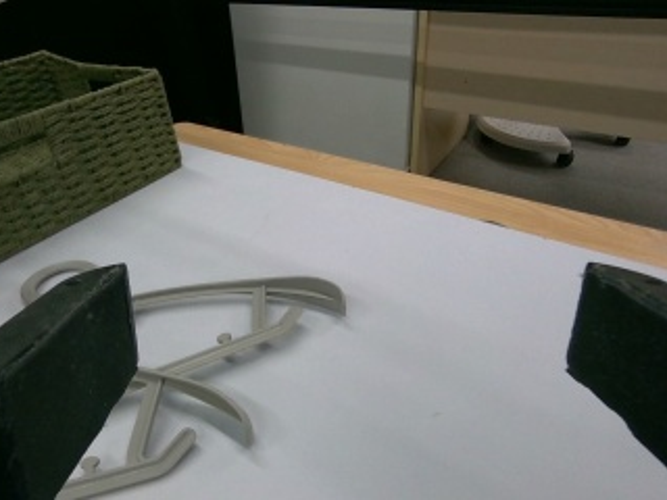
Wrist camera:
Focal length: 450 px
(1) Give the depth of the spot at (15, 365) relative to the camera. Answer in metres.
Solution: 0.06 m
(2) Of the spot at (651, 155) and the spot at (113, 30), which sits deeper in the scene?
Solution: the spot at (651, 155)
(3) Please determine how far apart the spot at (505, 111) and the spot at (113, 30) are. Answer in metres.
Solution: 1.17 m
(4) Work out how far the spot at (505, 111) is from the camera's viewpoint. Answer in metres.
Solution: 1.37 m
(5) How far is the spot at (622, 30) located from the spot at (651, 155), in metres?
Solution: 0.86 m
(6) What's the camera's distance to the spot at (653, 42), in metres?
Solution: 1.12 m
